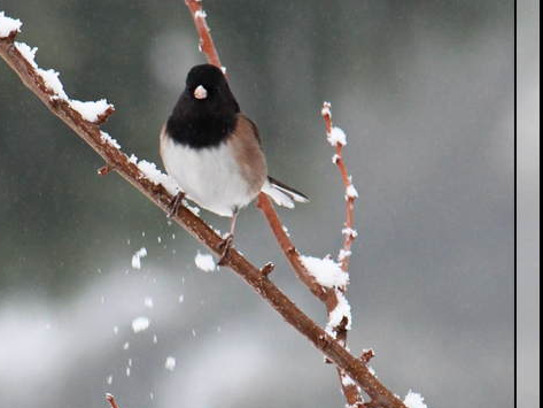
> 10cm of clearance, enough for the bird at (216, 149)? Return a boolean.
True
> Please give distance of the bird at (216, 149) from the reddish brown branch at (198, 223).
11.2cm
